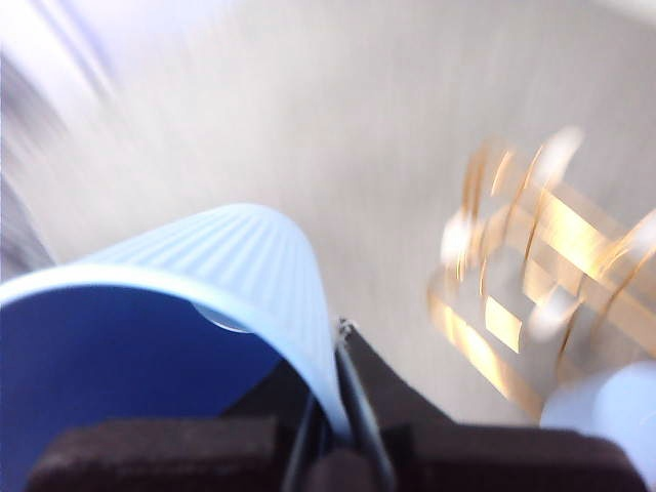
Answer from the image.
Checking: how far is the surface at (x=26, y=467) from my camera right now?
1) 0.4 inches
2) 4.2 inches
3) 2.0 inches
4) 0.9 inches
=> 2
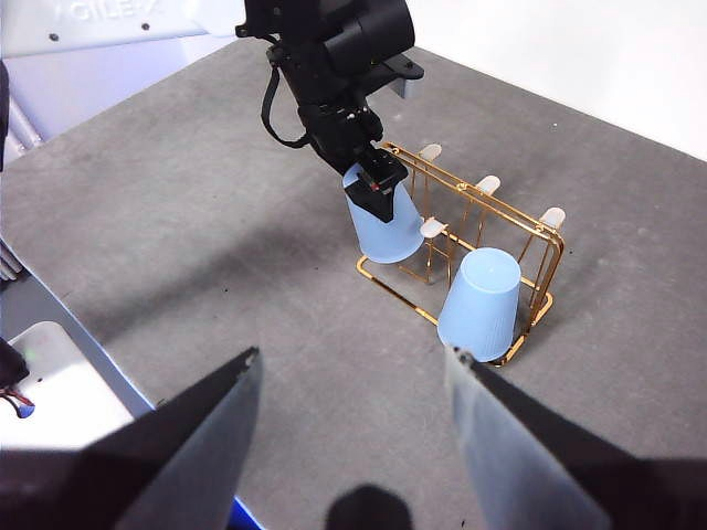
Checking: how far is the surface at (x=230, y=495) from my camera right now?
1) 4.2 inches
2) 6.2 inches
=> 1
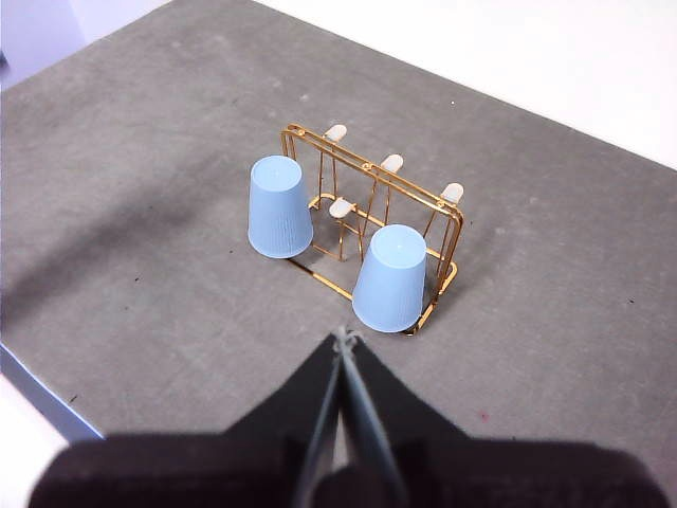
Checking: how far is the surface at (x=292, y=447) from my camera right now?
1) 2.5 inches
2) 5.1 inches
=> 1
